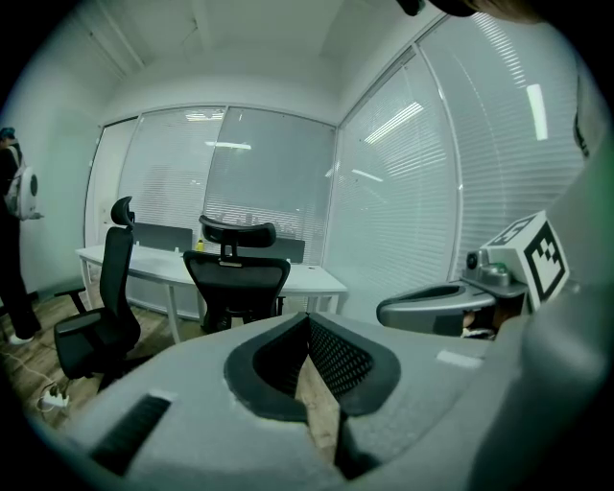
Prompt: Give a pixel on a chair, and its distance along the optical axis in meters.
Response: (236, 281), 0.654 m

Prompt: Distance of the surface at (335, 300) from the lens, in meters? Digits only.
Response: 0.987

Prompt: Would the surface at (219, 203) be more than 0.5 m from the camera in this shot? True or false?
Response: true

